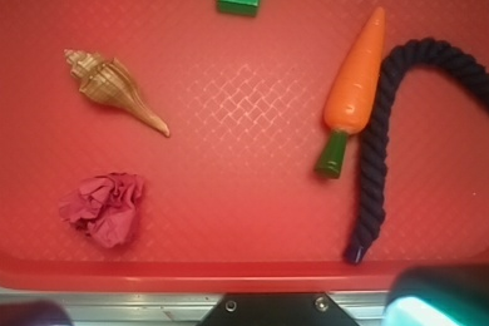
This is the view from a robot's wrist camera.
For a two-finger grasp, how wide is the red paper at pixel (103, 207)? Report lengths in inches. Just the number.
1.7
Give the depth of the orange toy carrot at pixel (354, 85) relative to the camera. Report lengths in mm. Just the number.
271
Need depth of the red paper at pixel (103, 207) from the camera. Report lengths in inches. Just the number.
9.8
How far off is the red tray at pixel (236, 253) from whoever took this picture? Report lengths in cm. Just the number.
28.3
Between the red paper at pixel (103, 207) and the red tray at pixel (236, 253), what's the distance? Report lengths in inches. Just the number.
3.7
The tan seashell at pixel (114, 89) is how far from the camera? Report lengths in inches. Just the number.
10.3
